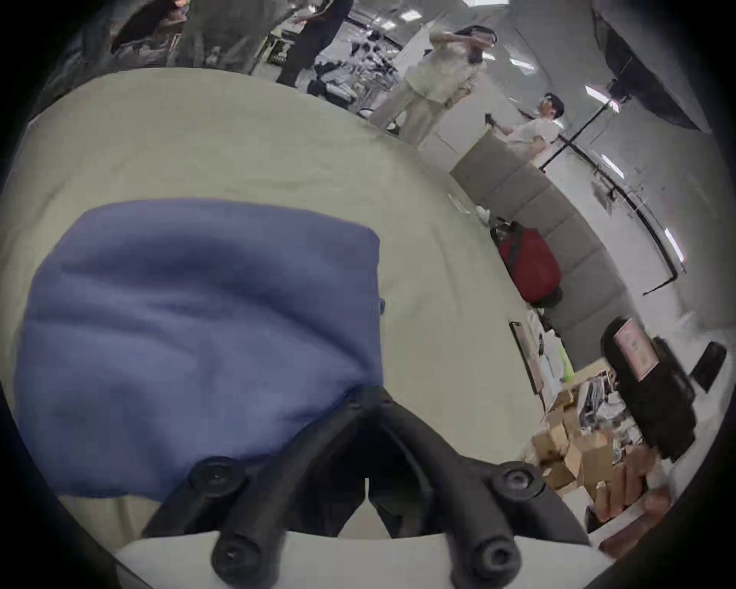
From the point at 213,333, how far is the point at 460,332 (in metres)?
0.265

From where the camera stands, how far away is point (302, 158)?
10.47 inches

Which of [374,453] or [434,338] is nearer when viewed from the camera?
[374,453]

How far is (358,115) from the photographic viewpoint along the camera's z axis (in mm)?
2160

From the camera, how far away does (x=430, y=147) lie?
2.553 metres

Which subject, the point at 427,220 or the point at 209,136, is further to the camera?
the point at 427,220

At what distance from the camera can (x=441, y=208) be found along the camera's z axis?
0.510m

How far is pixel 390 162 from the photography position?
48.8 cm

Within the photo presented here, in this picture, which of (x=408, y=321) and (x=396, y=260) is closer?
(x=408, y=321)

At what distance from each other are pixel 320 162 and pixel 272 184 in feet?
0.398

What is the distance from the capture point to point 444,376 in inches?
8.23

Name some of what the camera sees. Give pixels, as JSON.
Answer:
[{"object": "shirt", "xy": [191, 339]}]

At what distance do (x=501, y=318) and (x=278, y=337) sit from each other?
41.3cm

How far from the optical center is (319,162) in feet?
0.935

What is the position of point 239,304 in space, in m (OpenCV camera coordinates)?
(-0.078, 0.006, 0.118)

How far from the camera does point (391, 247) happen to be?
0.875 feet

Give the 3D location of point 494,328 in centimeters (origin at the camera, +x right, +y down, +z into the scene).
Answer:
(22.2, 5.9, 34.1)

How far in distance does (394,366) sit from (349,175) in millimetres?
289
